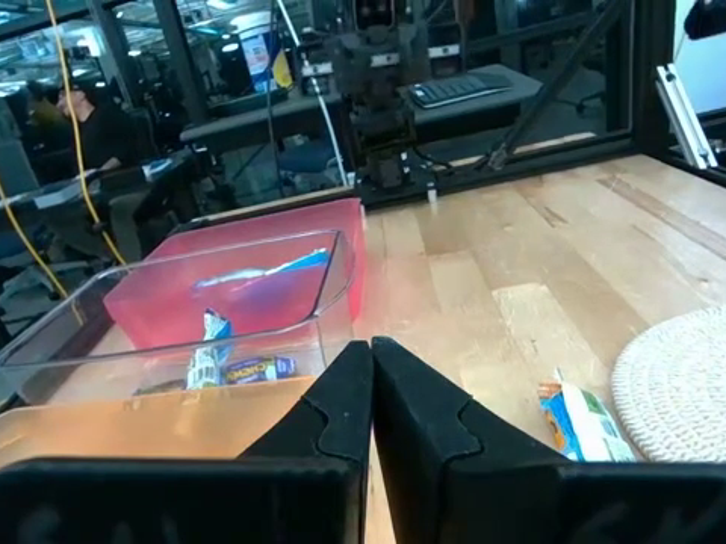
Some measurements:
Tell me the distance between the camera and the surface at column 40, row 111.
2807mm.
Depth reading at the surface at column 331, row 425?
66mm.
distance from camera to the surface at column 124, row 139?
2519mm.
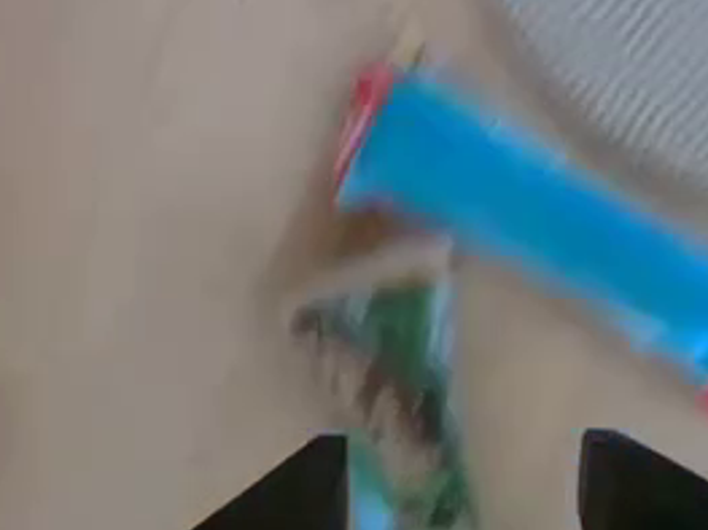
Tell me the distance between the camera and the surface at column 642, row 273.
243mm.
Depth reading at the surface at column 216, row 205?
245mm.
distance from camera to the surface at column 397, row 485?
245mm.
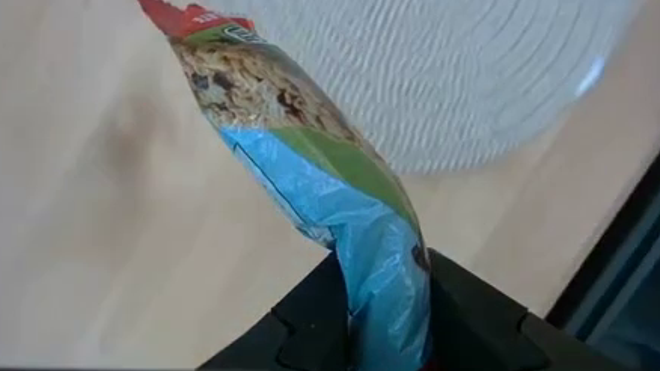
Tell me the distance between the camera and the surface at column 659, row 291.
267mm.
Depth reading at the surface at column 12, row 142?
236mm.
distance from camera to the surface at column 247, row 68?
97mm.
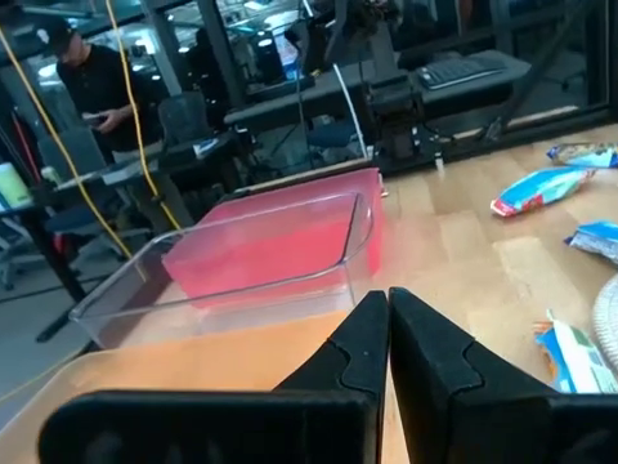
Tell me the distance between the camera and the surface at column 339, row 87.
1041mm.
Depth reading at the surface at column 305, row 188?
611mm.
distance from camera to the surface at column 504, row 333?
323mm.
